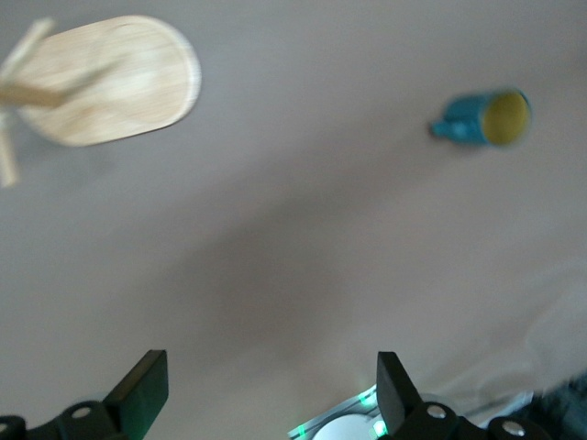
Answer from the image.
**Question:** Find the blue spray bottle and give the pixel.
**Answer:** No blue spray bottle in this image

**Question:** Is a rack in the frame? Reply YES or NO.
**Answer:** YES

